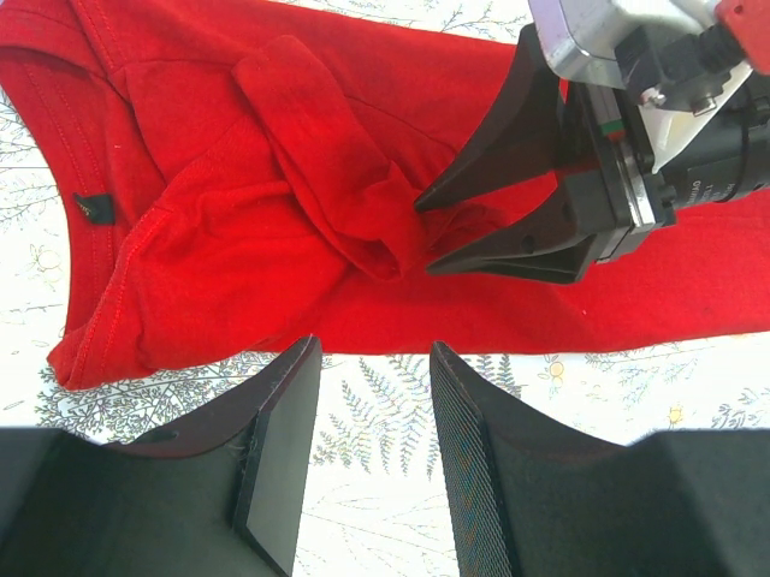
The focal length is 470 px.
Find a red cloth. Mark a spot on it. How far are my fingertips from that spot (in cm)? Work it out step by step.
Where the fingertips would meet: pixel (371, 350), depth ≈ 14.9 cm
Red cloth: pixel (262, 138), depth ≈ 26.6 cm
Ahead = object depth − fingertip depth = 26.6 − 14.9 = 11.7 cm
Right of the fingertips ≈ -6.2 cm
Down from the fingertips ≈ -10.5 cm
Total distance = √(ahead² + right² + down²) = √(11.7² + (-6.2)² + (-10.5)²) = 16.9 cm
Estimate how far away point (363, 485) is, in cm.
29.3
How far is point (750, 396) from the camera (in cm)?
42.9
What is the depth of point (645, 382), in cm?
38.3
